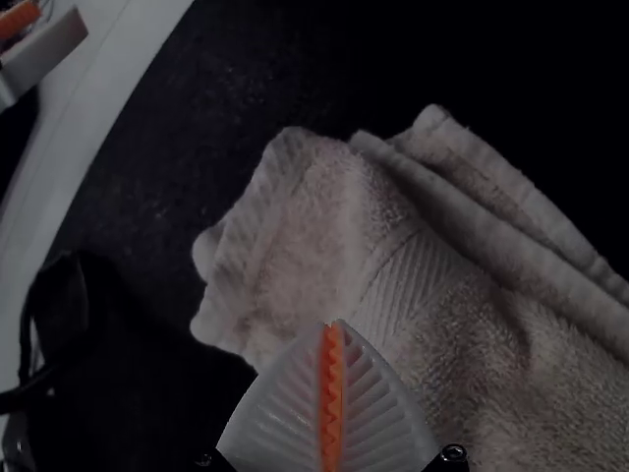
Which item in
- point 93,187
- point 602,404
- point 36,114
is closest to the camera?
point 602,404

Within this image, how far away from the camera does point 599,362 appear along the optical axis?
0.150 meters

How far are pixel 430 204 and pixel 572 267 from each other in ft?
0.193

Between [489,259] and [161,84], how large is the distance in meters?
0.296

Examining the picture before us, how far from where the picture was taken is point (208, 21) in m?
0.360

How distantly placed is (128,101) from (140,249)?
145mm

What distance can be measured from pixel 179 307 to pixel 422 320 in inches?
6.76

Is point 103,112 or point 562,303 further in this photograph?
point 103,112

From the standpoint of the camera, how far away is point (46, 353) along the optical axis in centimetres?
42.0

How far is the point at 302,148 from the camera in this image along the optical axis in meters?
0.216

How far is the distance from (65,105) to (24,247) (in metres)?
0.175

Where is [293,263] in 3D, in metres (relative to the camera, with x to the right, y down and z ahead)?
(-0.011, 0.007, 0.219)

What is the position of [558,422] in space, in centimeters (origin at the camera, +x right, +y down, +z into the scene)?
(7.8, 5.8, 15.3)

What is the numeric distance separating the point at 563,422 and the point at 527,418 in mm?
13

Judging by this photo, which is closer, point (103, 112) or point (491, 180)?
point (491, 180)

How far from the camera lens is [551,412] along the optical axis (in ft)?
0.512

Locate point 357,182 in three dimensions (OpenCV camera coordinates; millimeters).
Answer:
(13, -23, 199)

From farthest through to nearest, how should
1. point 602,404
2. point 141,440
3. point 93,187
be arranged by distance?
point 93,187 → point 141,440 → point 602,404

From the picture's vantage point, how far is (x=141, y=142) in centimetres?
37.9

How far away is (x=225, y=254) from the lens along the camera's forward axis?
227 millimetres

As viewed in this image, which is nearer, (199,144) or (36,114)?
(199,144)

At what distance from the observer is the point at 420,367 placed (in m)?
0.172

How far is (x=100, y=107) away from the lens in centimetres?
47.2
